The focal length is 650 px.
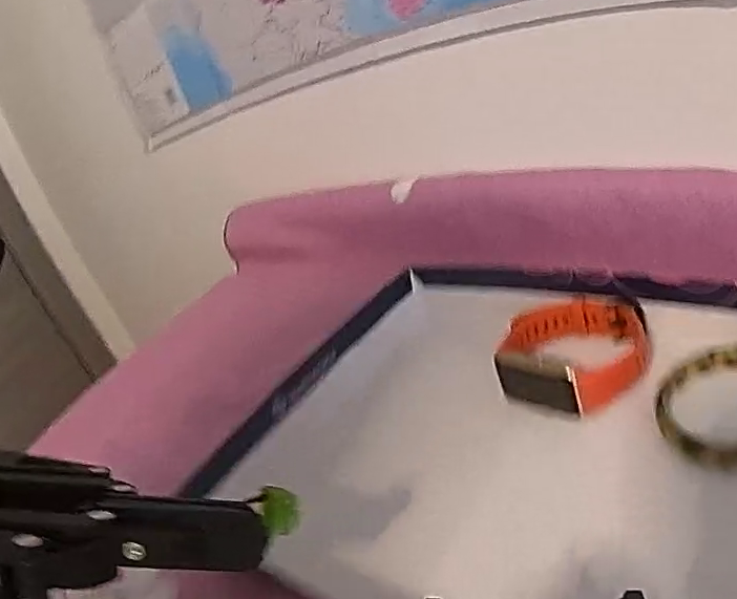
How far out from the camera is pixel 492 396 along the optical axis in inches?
11.17

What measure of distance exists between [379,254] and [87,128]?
67.6 centimetres

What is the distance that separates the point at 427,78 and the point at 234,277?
29.5 centimetres

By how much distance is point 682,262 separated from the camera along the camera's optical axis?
318mm

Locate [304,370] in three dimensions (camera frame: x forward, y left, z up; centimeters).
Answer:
(32.9, 3.3, -3.5)

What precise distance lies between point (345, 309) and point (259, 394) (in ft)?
0.29

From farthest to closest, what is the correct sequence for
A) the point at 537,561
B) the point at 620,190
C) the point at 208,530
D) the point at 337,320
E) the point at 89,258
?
the point at 89,258 → the point at 337,320 → the point at 620,190 → the point at 537,561 → the point at 208,530

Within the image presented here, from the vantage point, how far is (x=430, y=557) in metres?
0.22

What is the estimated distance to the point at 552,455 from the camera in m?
0.24

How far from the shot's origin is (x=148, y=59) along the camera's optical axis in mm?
679

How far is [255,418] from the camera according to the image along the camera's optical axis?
12.17 inches

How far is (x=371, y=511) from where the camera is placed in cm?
25.6

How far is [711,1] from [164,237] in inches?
32.51

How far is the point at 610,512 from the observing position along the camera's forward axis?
20.0 cm

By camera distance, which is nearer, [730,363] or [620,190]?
[730,363]

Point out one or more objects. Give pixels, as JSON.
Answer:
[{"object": "orange watch", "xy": [573, 358]}, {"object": "mottled bangle", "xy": [736, 405]}]

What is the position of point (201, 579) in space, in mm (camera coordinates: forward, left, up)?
(272, 83, -123)

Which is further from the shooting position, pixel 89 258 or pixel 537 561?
pixel 89 258
